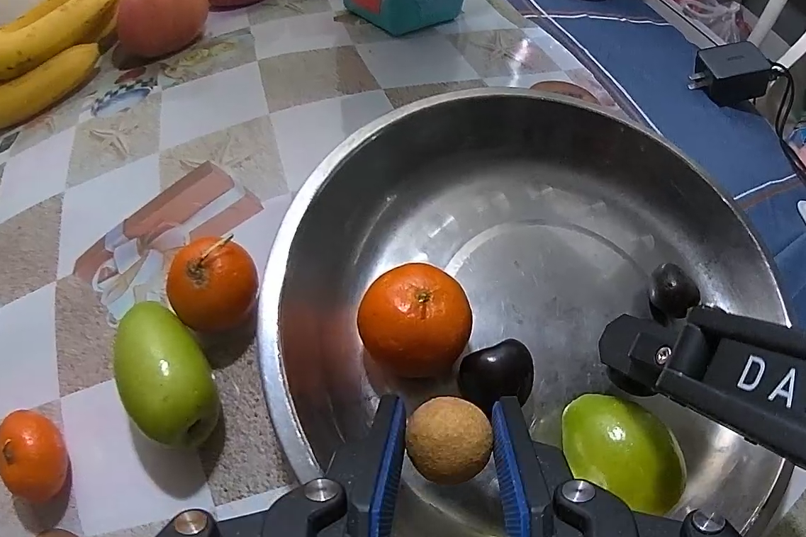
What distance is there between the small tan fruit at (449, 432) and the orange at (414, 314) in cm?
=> 4.2
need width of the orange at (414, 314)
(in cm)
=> 3.7
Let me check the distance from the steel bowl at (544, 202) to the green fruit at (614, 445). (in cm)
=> 12.4
